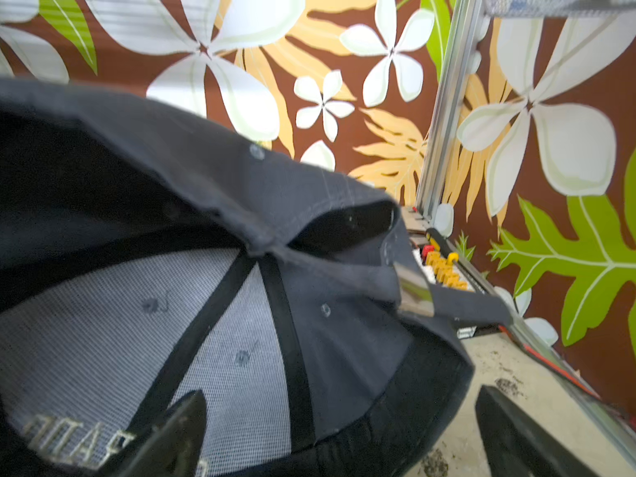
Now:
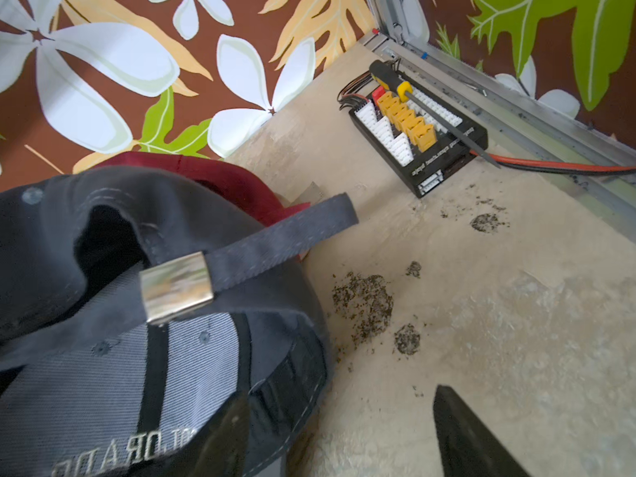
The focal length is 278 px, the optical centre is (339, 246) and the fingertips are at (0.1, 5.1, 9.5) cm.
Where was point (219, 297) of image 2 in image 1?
[429, 318]
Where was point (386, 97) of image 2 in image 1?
[434, 254]
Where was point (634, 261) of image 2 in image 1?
[626, 472]
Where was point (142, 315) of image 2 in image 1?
[398, 295]
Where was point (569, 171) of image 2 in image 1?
[565, 379]
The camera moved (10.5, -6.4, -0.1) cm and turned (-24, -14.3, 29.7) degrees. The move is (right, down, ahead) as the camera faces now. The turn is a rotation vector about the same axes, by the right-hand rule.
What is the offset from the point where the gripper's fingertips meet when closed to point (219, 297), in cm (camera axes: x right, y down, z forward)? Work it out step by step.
In image 1: (429, 318)
Lens distortion: small
With the camera's turn undone = (429, 318) rotated by (24, 14.3, -29.7) degrees = (511, 123)
Disparity in x = 511 − 219 = 292 px
Pixels from centre = 511 − 339 = 172 px
Depth = (focal length × move right − pixels from centre × move ahead) ÷ disparity = (278 × 10.5 − 172 × (-0.1)) ÷ 292 = (2919 − (-17.2)) ÷ 292 = 2936.2 ÷ 292 = 10.1 cm
Right of the camera ≈ -4.4 cm
Down from the camera ≈ 1.7 cm
From the fingertips = (right, down, depth) − fingertips = (-4.4, 1.7, 10.1) − (0.1, 5.1, 9.5) = (-4.5, -3.4, 0.6) cm
Between the fingers? no
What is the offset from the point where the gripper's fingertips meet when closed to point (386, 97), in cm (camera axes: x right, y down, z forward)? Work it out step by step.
In image 1: (434, 254)
Lens distortion: small
With the camera's turn undone = (434, 254) rotated by (24, 14.3, -29.7) degrees = (491, 44)
Disparity in x = 491 − 386 = 105 px
Pixels from centre = 491 − 339 = 152 px
Depth = (focal length × move right − pixels from centre × move ahead) ÷ disparity = (278 × 10.5 − 152 × (-0.1)) ÷ 105 = (2919 − (-15.2)) ÷ 105 = 2934.2 ÷ 105 = 27.9 cm
Right of the camera ≈ 4.7 cm
Down from the camera ≈ -13.9 cm
From the fingertips = (right, down, depth) − fingertips = (4.7, -13.9, 27.9) − (0.1, 5.1, 9.5) = (4.6, -19.0, 18.4) cm
Between the fingers? no
